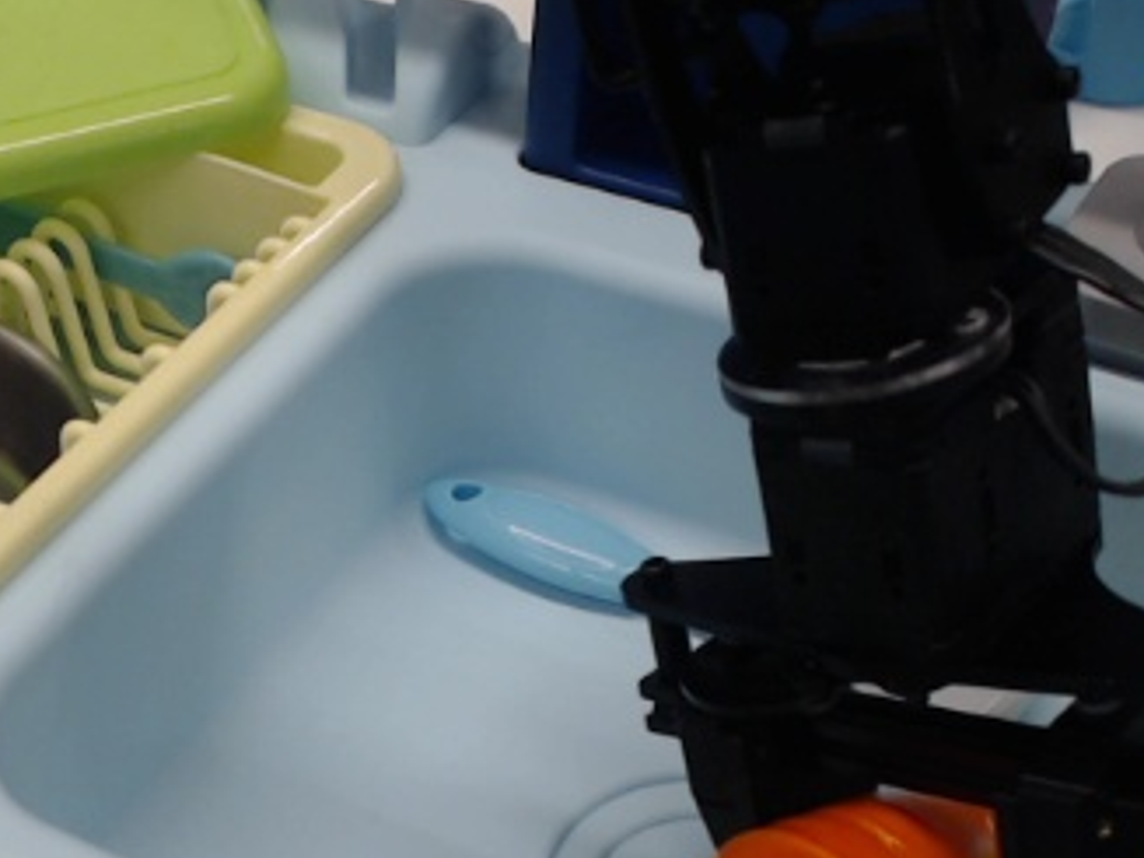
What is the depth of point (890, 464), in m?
0.290
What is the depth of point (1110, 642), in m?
0.294
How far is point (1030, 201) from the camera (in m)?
0.285
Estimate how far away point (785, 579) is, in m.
0.314
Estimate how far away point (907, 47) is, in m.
0.291
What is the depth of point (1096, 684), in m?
0.287
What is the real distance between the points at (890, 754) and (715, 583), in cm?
4.0
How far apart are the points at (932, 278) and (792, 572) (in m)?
0.050
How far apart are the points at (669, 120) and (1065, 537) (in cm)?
8.8
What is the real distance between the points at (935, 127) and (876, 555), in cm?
5.8
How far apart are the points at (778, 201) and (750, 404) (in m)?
0.027
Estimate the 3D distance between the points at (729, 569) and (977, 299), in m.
0.066
